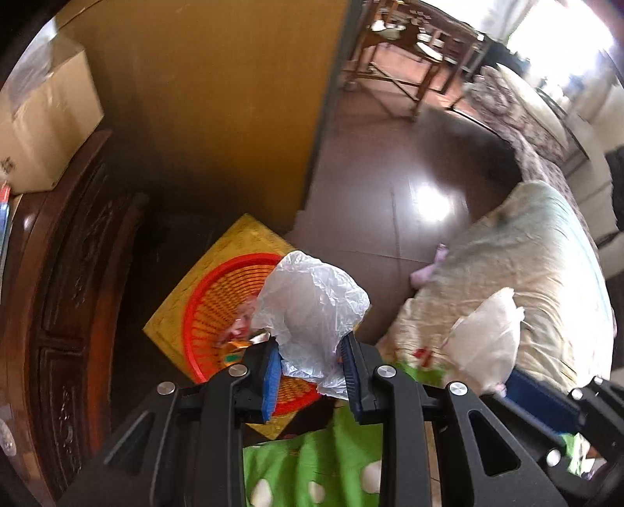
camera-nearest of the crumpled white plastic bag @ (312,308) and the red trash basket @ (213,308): crumpled white plastic bag
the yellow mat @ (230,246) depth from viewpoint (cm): 51
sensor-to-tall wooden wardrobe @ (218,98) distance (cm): 31
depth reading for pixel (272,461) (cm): 29
